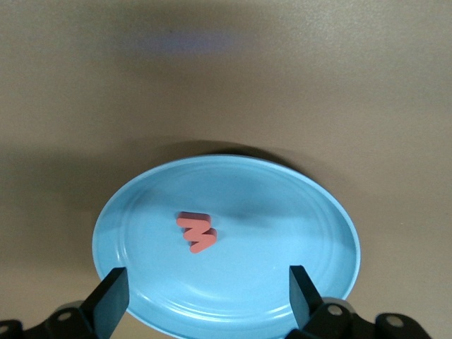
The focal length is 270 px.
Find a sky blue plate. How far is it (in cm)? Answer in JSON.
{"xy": [296, 212], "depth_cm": 19.7}
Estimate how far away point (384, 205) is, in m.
0.199
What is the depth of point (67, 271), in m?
0.248
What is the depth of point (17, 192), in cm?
20.7
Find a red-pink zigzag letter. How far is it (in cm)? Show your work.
Position in the image: (197, 231)
Endpoints: (189, 212), (207, 248)
Size in pixels = sqrt((207 - 189)^2 + (248 - 212)^2) = 40 px
Real size ≈ 3.2 cm
Distance = focal length * real size / size in pixels = 270 * 3.2 / 40 = 21.6 cm
